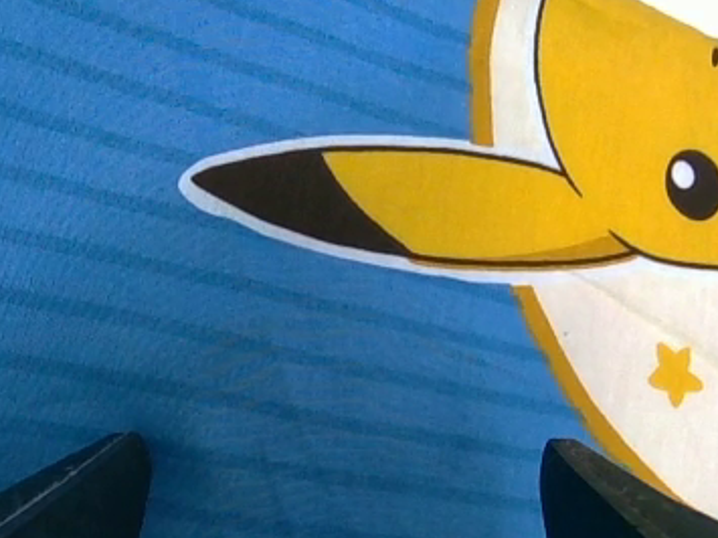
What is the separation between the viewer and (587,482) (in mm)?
114

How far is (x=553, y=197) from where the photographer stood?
19.2 centimetres

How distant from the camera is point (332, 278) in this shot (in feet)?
0.548

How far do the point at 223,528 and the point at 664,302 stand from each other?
0.122 m

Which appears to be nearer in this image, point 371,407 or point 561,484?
point 561,484

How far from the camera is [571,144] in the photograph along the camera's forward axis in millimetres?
196

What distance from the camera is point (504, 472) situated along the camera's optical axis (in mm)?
173

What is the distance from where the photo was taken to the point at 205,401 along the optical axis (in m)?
0.152

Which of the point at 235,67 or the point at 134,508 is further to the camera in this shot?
the point at 235,67

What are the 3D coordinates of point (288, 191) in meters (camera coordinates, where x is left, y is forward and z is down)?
(0.015, 0.167, -0.016)

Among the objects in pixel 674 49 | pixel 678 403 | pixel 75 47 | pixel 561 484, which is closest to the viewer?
pixel 561 484

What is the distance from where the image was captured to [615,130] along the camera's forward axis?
0.202 meters

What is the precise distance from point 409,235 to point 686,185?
82 millimetres

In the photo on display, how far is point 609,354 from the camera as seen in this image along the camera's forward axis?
0.189 meters

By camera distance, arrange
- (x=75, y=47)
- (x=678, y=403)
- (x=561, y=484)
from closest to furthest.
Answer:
1. (x=561, y=484)
2. (x=75, y=47)
3. (x=678, y=403)

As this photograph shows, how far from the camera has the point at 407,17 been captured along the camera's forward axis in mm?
186

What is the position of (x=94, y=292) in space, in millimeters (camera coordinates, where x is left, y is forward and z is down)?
(50, 149, 5)

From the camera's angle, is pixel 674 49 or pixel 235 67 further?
pixel 674 49

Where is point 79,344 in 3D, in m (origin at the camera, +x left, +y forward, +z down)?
(0.052, 0.146, 0.014)

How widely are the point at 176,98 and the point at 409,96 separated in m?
0.052

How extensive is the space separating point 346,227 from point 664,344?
0.087 metres

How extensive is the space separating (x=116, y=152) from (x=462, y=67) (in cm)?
8.2

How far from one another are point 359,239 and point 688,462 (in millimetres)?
101
